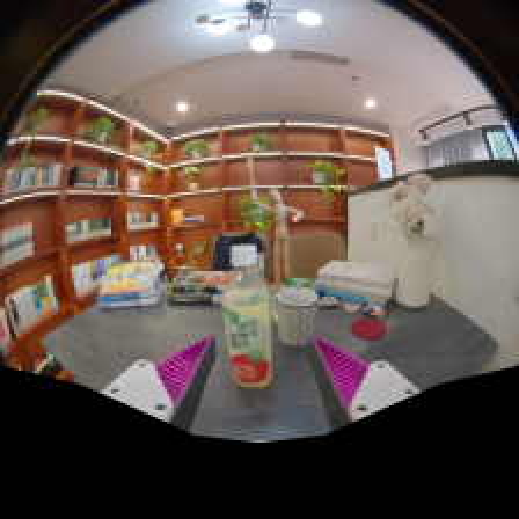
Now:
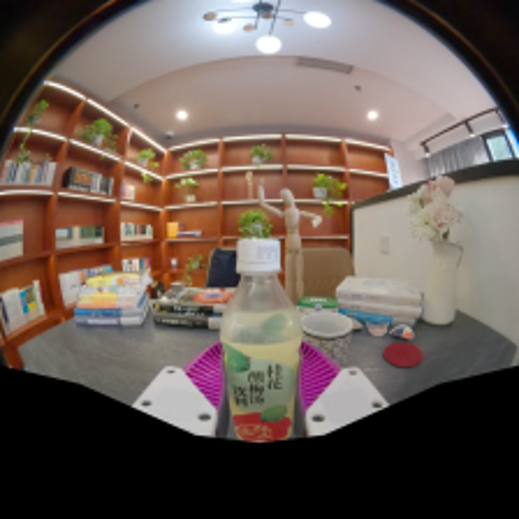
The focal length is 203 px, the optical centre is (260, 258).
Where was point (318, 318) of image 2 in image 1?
[292, 293]
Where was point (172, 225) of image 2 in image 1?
[177, 212]
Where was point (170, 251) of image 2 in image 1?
[175, 237]
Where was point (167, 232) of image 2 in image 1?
[172, 219]
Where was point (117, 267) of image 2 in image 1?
[125, 255]
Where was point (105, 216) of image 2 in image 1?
[112, 208]
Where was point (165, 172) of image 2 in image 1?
[168, 162]
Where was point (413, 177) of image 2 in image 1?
[411, 164]
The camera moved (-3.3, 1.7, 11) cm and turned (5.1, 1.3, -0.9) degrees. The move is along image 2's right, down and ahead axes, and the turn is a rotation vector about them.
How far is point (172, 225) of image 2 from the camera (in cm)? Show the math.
Match in image 1: (177, 212)
Lens distortion: too large to triangulate
Depth by eye ≈ 261.7 cm
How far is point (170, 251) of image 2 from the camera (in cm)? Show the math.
Match in image 1: (175, 237)
Lens distortion: too large to triangulate
Depth by eye ≈ 276.2 cm
